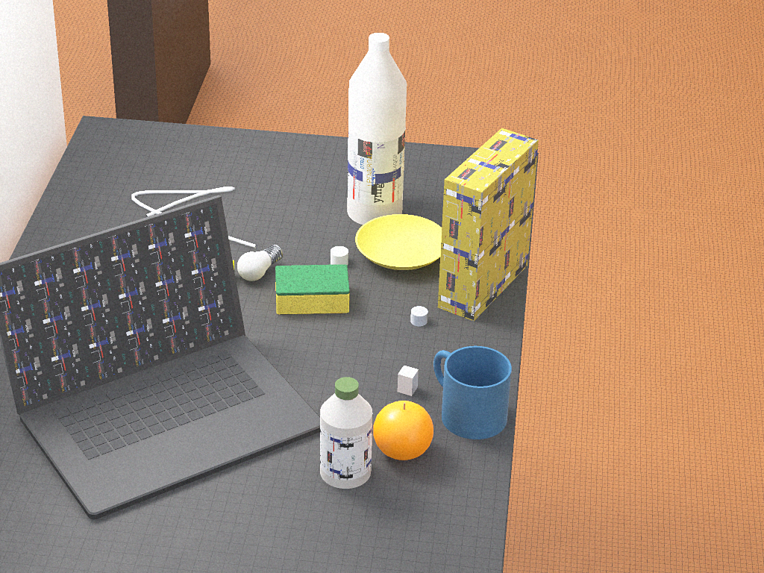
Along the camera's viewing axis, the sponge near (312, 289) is 2.51 meters out.
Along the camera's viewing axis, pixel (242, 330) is 2.46 meters out.
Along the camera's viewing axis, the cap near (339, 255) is 2.61 meters out.
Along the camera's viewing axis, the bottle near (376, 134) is 2.62 meters out.
